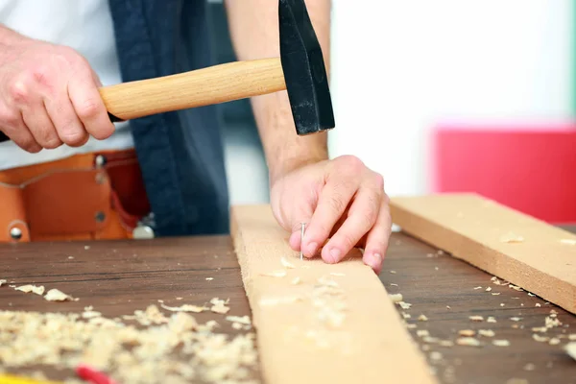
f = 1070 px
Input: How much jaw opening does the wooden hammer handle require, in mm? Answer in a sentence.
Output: The physical width of the wooden hammer handle comes out to 34 millimetres.
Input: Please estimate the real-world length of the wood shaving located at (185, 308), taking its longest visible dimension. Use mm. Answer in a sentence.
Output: The overall length of the wood shaving located at (185, 308) works out to 40 millimetres.
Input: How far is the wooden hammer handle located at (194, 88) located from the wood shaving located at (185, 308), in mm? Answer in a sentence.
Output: Going straight from the wooden hammer handle located at (194, 88) to the wood shaving located at (185, 308) covers 229 millimetres.
